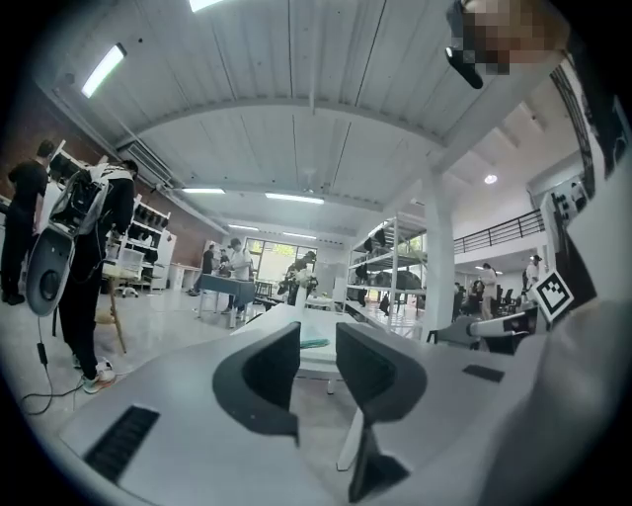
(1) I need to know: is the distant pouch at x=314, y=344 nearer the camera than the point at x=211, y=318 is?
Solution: Yes.
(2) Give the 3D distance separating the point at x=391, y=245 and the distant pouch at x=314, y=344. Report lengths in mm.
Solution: roughly 2505 mm
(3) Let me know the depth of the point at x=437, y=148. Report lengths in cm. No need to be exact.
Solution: That's 133 cm.
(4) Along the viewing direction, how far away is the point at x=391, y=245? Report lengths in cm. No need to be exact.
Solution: Roughly 256 cm.
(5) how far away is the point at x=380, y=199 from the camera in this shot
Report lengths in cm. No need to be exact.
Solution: About 308 cm.
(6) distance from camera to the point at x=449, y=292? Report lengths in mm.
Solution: 1307 mm.
